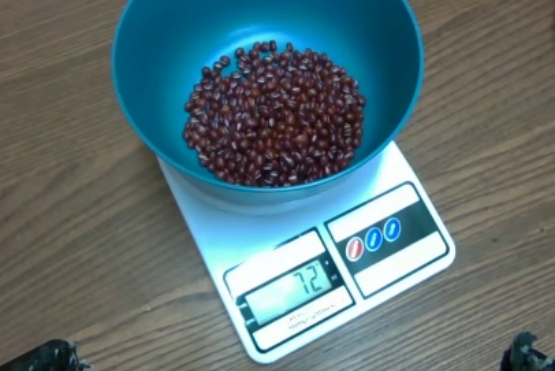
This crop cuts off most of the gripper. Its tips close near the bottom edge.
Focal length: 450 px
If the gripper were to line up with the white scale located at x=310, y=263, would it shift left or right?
Hmm, right.
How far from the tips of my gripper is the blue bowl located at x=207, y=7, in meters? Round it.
That's about 0.26 m.
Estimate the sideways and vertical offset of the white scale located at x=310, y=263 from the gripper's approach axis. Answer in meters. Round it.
Move 0.01 m to the right and 0.09 m down.
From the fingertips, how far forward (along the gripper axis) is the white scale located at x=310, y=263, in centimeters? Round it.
Close to 17 cm.
